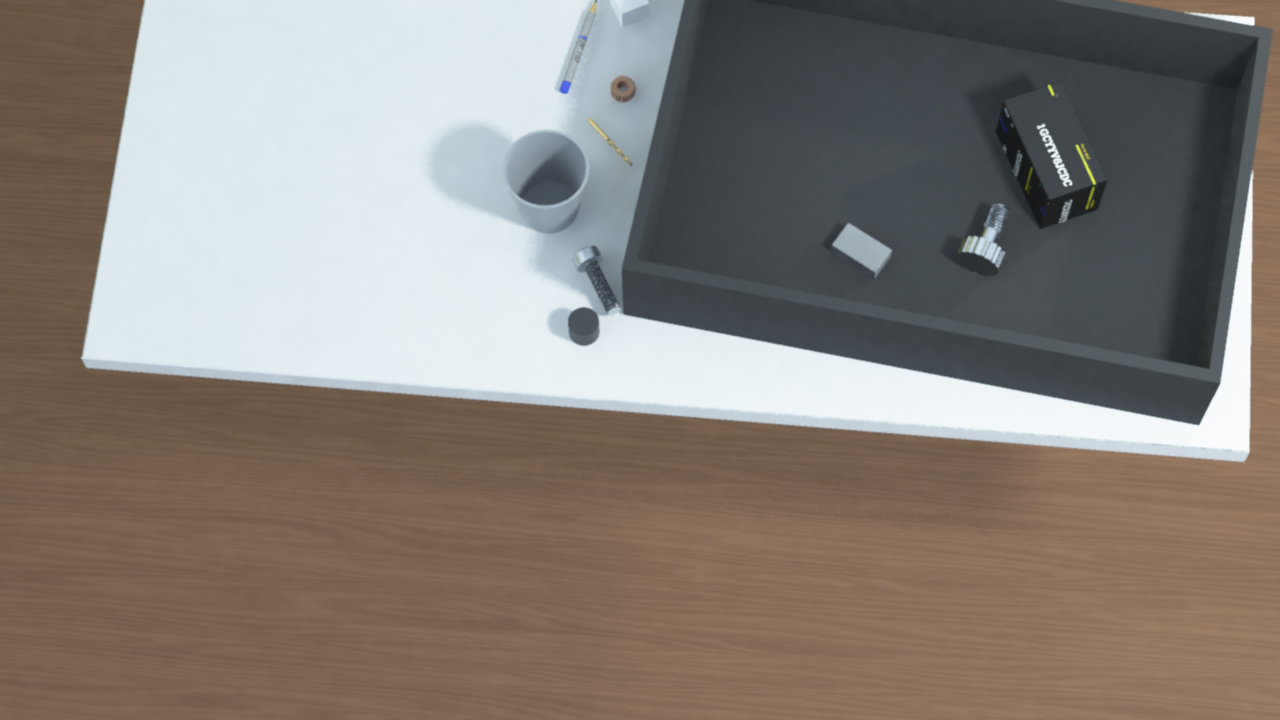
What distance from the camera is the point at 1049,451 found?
3.73 m

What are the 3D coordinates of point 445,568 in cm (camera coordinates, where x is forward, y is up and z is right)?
(367.7, -27.2, -25.4)

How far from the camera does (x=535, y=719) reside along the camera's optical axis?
360.2cm

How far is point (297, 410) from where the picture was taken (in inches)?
148.06

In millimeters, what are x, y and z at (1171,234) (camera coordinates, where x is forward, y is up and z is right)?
(2947, 131, 555)

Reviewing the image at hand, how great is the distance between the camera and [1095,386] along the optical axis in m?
2.83

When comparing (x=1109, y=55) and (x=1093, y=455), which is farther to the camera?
(x=1093, y=455)

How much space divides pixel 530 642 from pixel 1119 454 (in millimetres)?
815

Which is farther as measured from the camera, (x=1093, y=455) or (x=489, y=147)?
(x=1093, y=455)

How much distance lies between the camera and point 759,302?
2.82m

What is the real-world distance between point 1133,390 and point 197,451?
55.95 inches

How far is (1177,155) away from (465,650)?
1.19 m

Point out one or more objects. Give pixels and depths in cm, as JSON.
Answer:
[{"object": "cup", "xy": [546, 179], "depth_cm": 297.3}, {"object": "cap", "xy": [583, 326], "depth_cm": 288.8}]

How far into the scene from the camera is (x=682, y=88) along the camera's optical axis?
2952 mm

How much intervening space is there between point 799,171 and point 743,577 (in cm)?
84.3

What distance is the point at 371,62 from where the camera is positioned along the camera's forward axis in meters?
3.03

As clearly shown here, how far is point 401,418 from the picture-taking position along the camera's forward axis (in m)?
3.75
